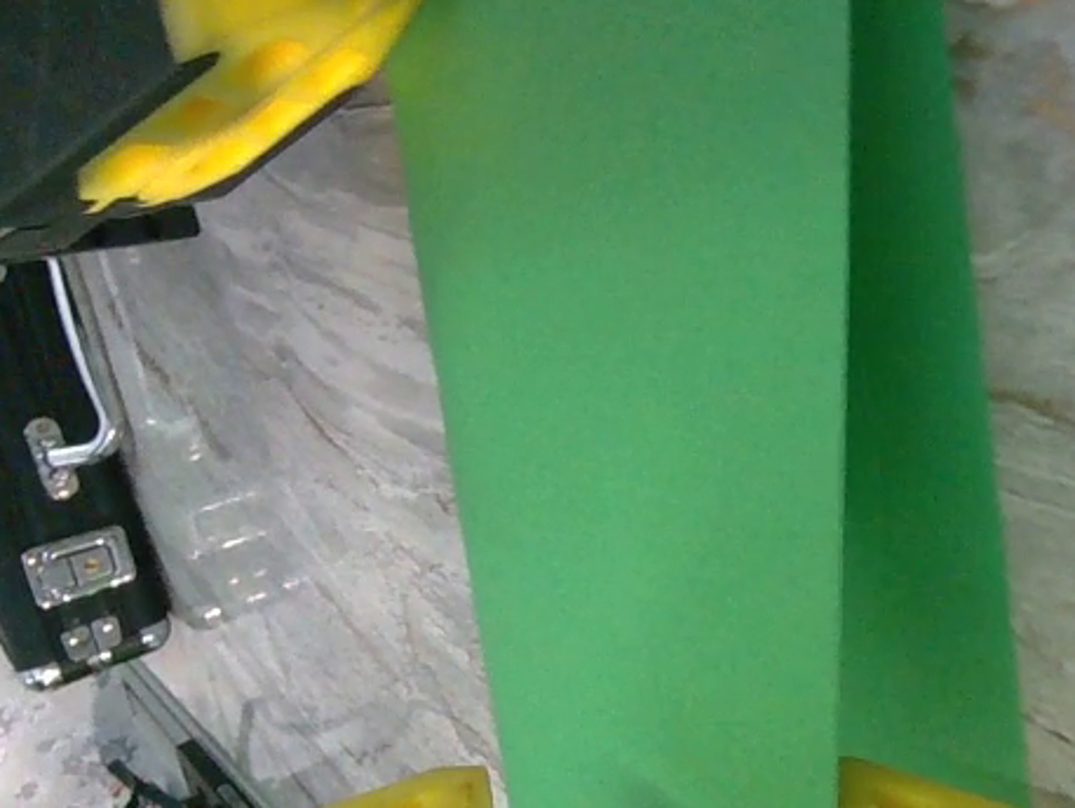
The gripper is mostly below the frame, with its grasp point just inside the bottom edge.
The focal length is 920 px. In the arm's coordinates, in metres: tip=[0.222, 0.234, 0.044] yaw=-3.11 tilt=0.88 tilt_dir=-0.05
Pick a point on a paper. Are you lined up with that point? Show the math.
Paper: at (634, 362)
Going straight down, the gripper lands at: (773, 725)
Error right in the picture ≈ -0.028 m
Error up in the picture ≈ 0.037 m
Picture right, in the arm's axes = (cos(yaw), sin(yaw)) = (cos(-3.11), sin(-3.11)) = (-1.000, -0.032)
Picture up, in the arm's axes = (-sin(yaw), cos(yaw)) = (0.032, -1.000)
Move = error right × picture right + error up × picture up = -0.028 × (-1.000, -0.032) + 0.037 × (0.032, -1.000) = (0.029, -0.036) m
Goal = tip + move = (0.222, 0.234) + (0.029, -0.036) = (0.251, 0.198) m
Length of the move = √(0.029² + (-0.036)²) = 0.046 m
Lined up (within 0.02 m)? 0.046 ≥ 0.02, so no
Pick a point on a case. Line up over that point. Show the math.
Case: at (24, 480)
Going straight down, the gripper lands at: (773, 725)
Error right in the picture ≈ -0.394 m
Error up in the picture ≈ -0.081 m (measured in the arm's xy plane; from this camera angle, the point appears above the landing spot)
Picture right, in the arm's axes = (cos(yaw), sin(yaw)) = (cos(-3.11), sin(-3.11)) = (-1.000, -0.032)
Picture up, in the arm's axes = (-sin(yaw), cos(yaw)) = (0.032, -1.000)
Move = error right × picture right + error up × picture up = -0.394 × (-1.000, -0.032) + (-0.081) × (0.032, -1.000) = (0.391, 0.094) m
Goal = tip + move = (0.222, 0.234) + (0.391, 0.094) = (0.613, 0.328) m
Length of the move = √(0.391² + 0.094²) = 0.402 m
Already lined up (within 0.02 m)? 0.402 ≥ 0.02, so no
